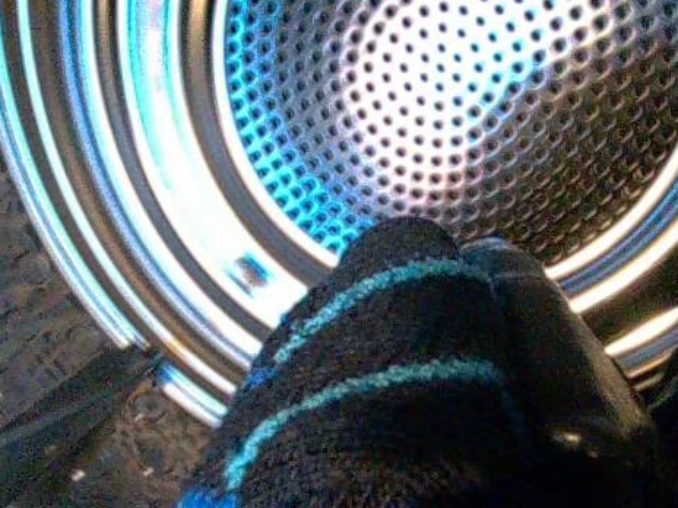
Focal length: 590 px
More than 1 meter between the camera and the washer drum at pixel column 475, row 95?
No.
Between the spot at column 196, row 123 and the spot at column 15, row 383, what's closest to the camera?
spot at column 15, row 383
How far is it from the spot at column 15, row 383 over to the washer drum at pixel column 475, row 95 in metres? Just the number.
0.350
Say the depth of the spot at column 88, row 66. I need it in metres. Just the number.
0.420
How far off is the spot at column 345, row 29 from whoever took this picture in metres? Just the number.
0.428
From where this photo was taken, how far away is the spot at column 235, row 333 in metres? Just the number.
0.428
